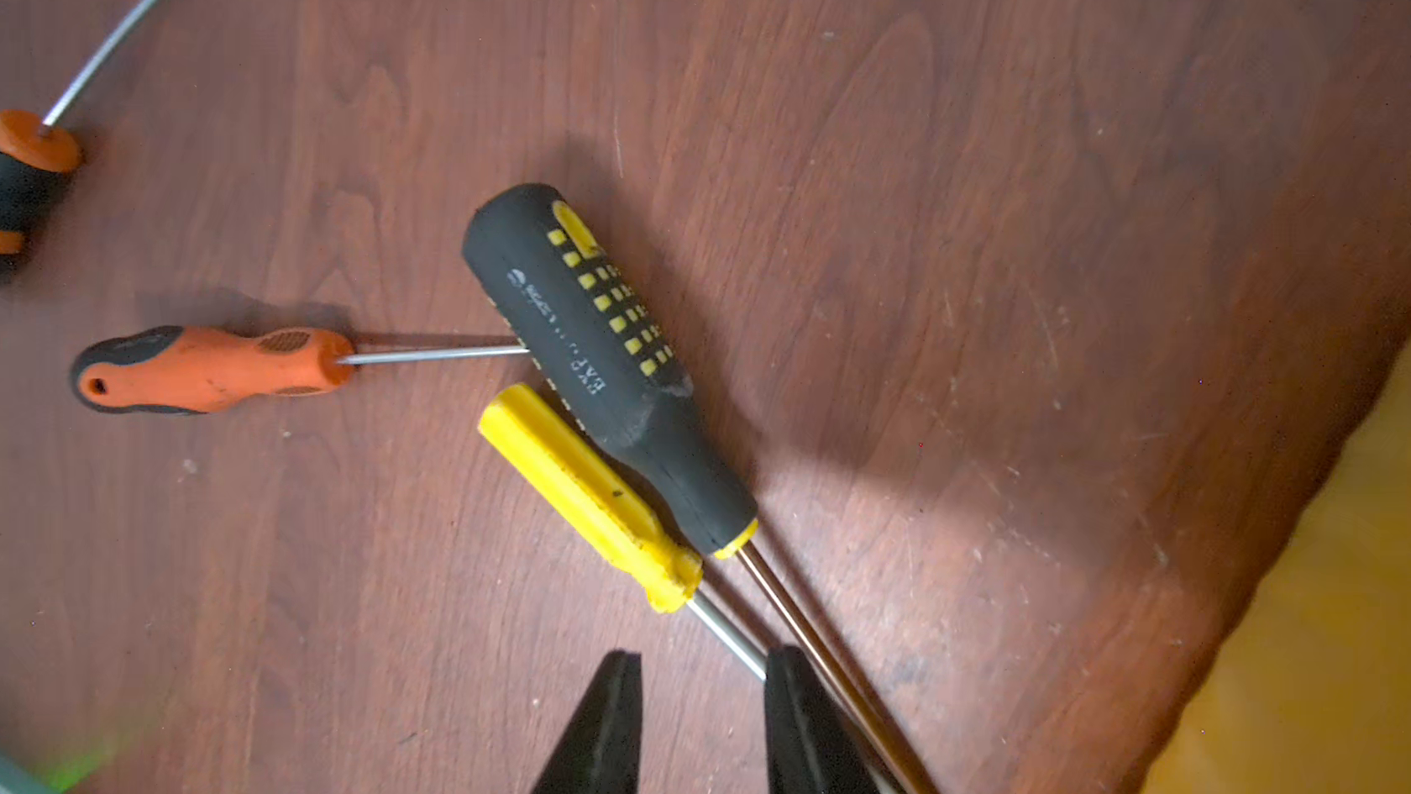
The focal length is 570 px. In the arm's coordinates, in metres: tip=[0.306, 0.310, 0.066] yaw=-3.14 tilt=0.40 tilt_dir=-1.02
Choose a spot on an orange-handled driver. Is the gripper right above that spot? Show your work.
Orange-handled driver: pixel (172, 369)
Going straight down, the gripper lands at: (750, 558)
Error right in the picture ≈ -0.165 m
Error up in the picture ≈ 0.039 m
Picture right, in the arm's axes = (cos(yaw), sin(yaw)) = (cos(-3.14), sin(-3.14)) = (-1.000, -0.002)
Picture up, in the arm's axes = (-sin(yaw), cos(yaw)) = (0.002, -1.000)
Move = error right × picture right + error up × picture up = -0.165 × (-1.000, -0.002) + 0.039 × (0.002, -1.000) = (0.165, -0.039) m
Goal = tip + move = (0.306, 0.310) + (0.165, -0.039) = (0.471, 0.271) m
Distance to move = √(0.165² + (-0.039)²) = 0.170 m
Lined up (within 0.02 m)? 0.170 ≥ 0.02, so no
